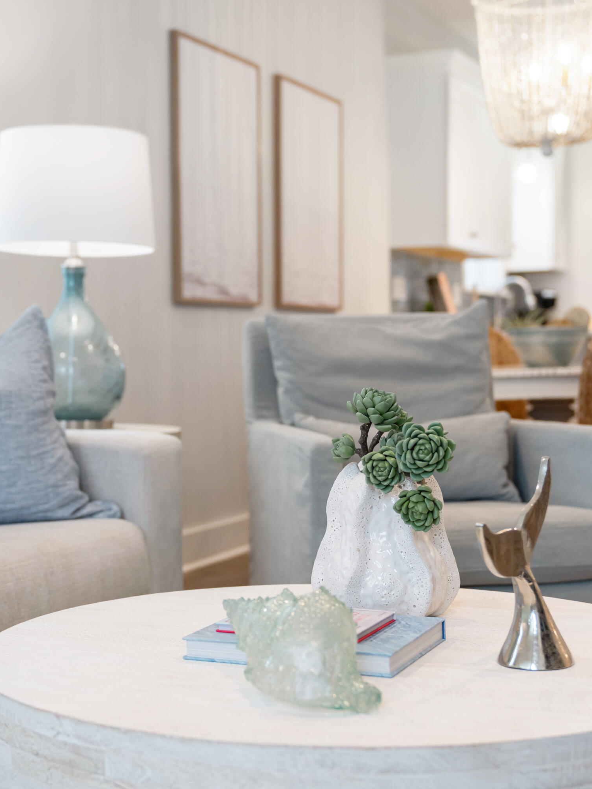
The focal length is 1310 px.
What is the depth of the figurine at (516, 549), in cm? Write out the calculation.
Edges: (542, 458), (565, 668)
Physical size ≈ 28.5 cm
Size in the image = sqrt((565 - 542)^2 + (668 - 458)^2) = 211 px
Depth = focal length * physical size / size in the image = 1310 * 28.5 / 211 = 176.9 cm
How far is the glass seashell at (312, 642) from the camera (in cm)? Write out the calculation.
Edges: (224, 600), (380, 700)
Physical size ≈ 23.4 cm
Size in the image = sqrt((380 - 224)^2 + (700 - 600)^2) = 185 px
Depth = focal length * physical size / size in the image = 1310 * 23.4 / 185 = 165.7 cm
